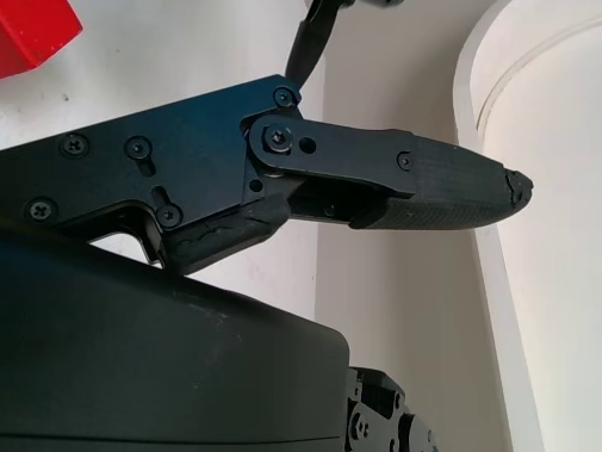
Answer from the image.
The estimated depth of the point at (550, 391) from the camera is 67.5 cm.
Comparing the point at (528, 410) with the point at (565, 18), the object at greater depth is the point at (565, 18).
Weighing the point at (389, 25) against the point at (392, 118) for camera distance, the nearer is the point at (392, 118).
The point at (565, 18) and the point at (448, 328) are 72.7 cm apart.
In this image, the depth of the point at (448, 328) is roughly 72.7 cm.
The point at (392, 118) lies at a distance from the point at (528, 410) of about 62.9 cm.
The z-distance from the camera to the point at (486, 74) is 94.1 cm.
